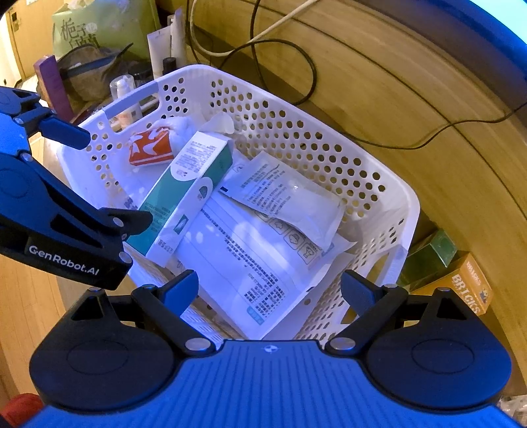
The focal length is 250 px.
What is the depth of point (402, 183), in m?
0.20
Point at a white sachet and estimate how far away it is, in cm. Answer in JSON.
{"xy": [290, 204], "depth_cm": 24.0}
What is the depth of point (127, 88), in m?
0.33
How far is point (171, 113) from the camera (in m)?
0.29
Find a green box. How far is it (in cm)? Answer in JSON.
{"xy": [431, 253], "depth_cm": 25.0}
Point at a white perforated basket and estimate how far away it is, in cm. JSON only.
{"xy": [378, 184], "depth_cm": 22.3}
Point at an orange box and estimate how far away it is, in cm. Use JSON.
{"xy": [461, 286], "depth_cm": 23.1}
